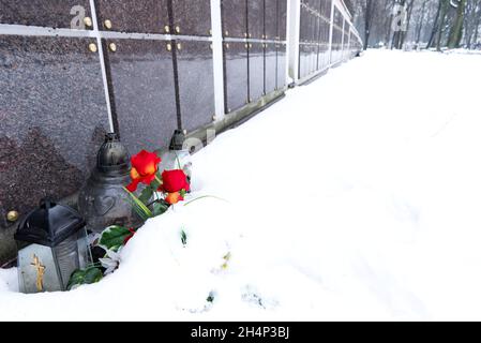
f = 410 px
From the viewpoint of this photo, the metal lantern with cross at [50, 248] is 34.9 inches away.
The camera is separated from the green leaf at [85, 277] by 36.9 inches.
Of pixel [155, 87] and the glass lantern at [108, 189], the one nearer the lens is the glass lantern at [108, 189].
